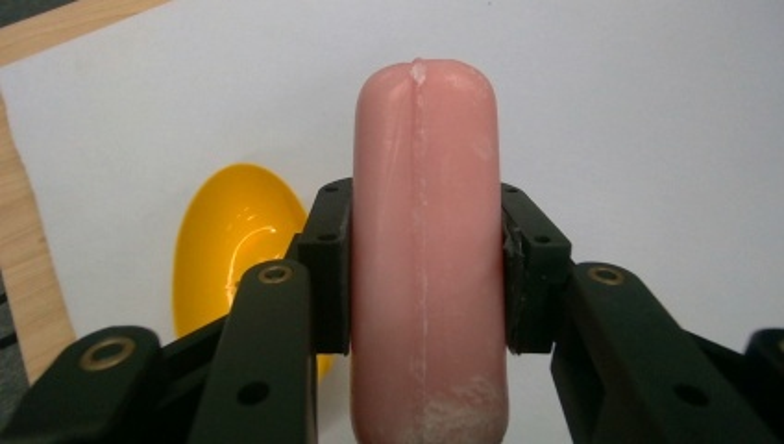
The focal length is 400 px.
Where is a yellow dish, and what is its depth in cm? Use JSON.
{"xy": [243, 221], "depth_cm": 21.8}
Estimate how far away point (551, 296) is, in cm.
7.6
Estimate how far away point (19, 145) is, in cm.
27.0
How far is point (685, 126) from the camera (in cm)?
28.5
